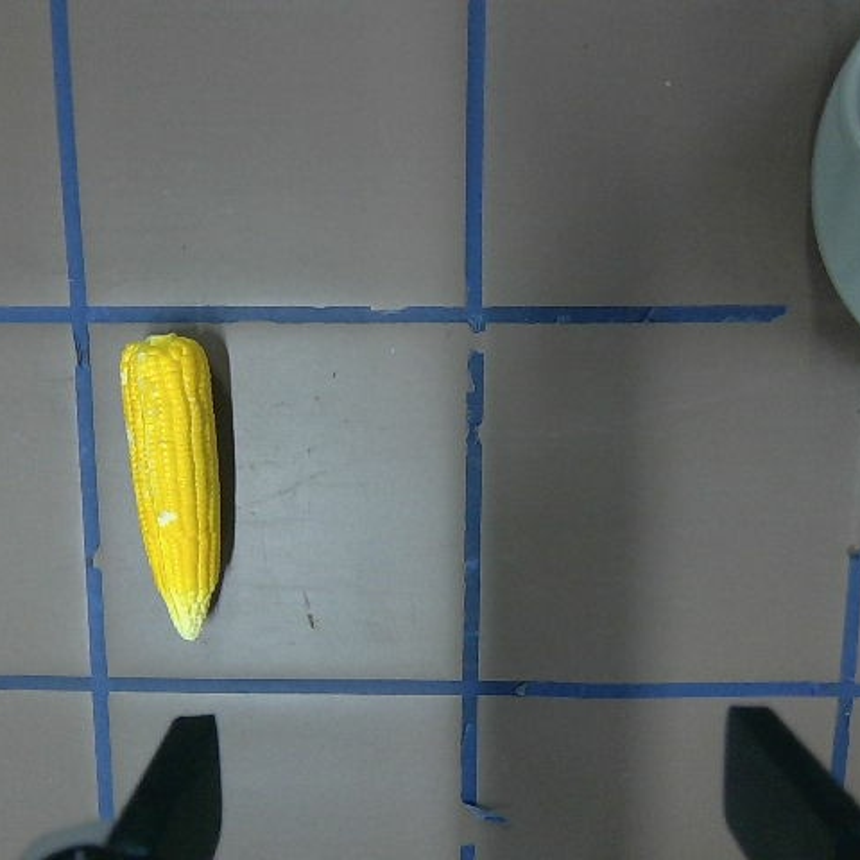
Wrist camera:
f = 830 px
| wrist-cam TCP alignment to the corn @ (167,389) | 5.7 inches left, 1.9 inches up. |
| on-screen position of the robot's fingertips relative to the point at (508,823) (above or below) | Above. |
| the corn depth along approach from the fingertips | 12.3 inches. |
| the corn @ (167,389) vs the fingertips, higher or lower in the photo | Higher. |
